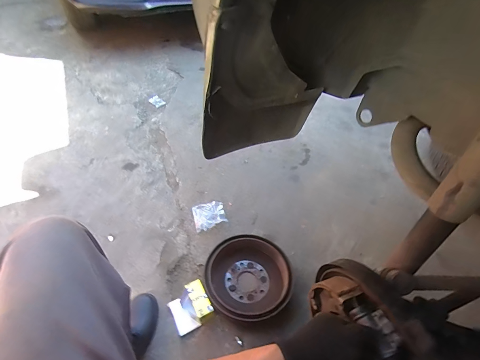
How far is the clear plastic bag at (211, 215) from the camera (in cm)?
102.3
